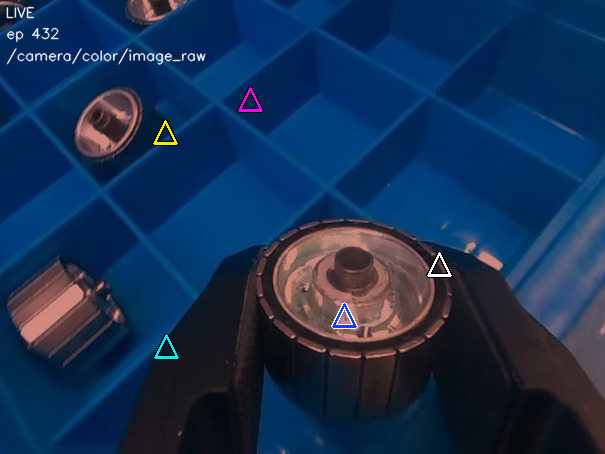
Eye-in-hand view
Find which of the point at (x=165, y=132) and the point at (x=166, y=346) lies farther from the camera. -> point at (x=165, y=132)
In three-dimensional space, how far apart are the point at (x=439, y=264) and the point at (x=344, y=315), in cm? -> 2.1
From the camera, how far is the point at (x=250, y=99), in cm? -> 16.8
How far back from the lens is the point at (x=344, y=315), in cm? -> 7.3
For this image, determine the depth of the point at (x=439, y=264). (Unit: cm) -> 7.9
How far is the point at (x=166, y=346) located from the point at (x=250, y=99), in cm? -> 12.6
